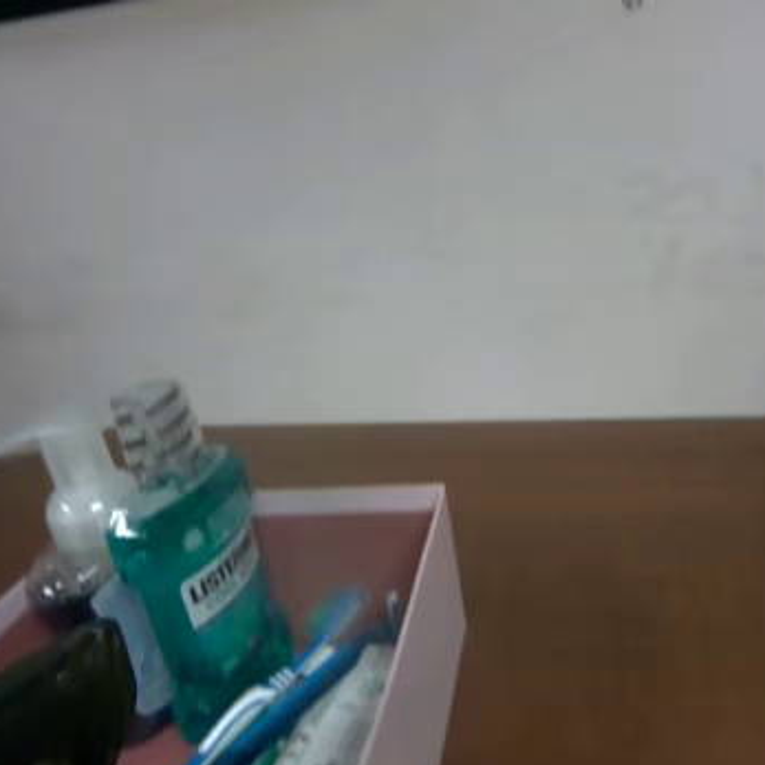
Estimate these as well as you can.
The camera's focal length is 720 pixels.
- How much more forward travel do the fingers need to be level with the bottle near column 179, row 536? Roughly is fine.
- 182 mm
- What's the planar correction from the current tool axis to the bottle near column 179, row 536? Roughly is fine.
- 128 mm left, 113 mm down
